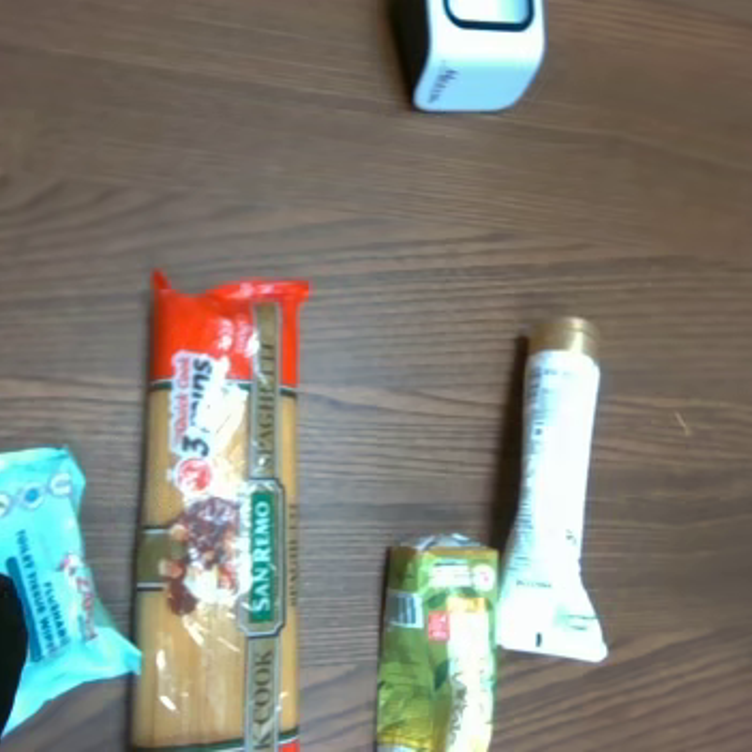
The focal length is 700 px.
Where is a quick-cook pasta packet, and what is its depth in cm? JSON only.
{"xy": [217, 690], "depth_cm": 34.0}
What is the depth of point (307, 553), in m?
0.405
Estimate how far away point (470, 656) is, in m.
0.370
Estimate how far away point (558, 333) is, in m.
0.452
